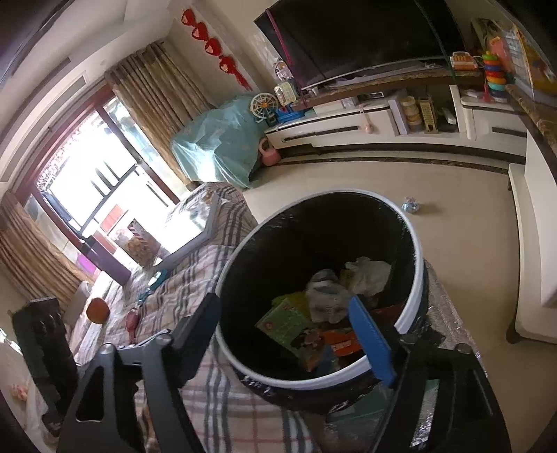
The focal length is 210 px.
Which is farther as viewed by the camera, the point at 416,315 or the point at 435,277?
the point at 435,277

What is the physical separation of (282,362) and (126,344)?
0.329 m

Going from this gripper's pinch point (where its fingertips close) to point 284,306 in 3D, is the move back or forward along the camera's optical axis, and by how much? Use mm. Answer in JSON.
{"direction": "forward", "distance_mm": 100}

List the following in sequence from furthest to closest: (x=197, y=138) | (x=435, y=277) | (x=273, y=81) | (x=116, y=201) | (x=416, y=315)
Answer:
(x=116, y=201) → (x=197, y=138) → (x=273, y=81) → (x=435, y=277) → (x=416, y=315)

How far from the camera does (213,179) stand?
1.921 meters

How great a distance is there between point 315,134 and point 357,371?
5.060 feet

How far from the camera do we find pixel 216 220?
416mm

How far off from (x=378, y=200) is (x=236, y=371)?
0.661 ft

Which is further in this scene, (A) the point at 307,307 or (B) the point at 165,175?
(B) the point at 165,175

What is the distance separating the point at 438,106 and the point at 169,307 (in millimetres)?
1470

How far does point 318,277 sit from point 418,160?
3.475 ft

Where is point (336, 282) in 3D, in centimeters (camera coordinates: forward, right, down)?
(26.9, 7.0, 5.6)

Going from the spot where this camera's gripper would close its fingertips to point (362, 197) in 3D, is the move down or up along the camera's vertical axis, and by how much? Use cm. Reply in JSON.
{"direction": "up", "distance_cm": 7.9}

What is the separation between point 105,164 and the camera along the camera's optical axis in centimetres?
265.5

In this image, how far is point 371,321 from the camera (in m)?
0.084

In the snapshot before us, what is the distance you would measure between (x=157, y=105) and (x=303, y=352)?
2818 millimetres

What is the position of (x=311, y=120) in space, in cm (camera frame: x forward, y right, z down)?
(130.2, 19.6, -81.7)

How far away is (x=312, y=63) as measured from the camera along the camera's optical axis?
1068 mm

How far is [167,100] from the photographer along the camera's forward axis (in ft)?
6.297

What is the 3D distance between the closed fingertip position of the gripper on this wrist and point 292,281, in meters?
0.156

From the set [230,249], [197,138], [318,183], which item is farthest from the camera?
[197,138]

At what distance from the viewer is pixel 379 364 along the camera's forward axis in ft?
0.226

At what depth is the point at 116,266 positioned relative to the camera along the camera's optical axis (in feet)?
1.719

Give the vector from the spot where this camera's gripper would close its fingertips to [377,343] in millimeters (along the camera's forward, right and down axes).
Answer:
(-56, 37, 5)

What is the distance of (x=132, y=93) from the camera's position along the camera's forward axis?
1.582 m

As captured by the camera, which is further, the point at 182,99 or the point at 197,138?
the point at 182,99

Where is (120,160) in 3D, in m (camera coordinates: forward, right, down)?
(2.821, -2.915, -1.423)
